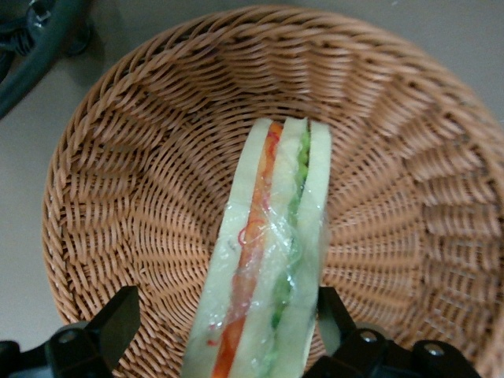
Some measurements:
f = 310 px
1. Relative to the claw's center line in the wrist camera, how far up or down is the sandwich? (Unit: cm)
2.4 centimeters up
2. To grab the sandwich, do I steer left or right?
right
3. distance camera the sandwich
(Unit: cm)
14.2 centimeters
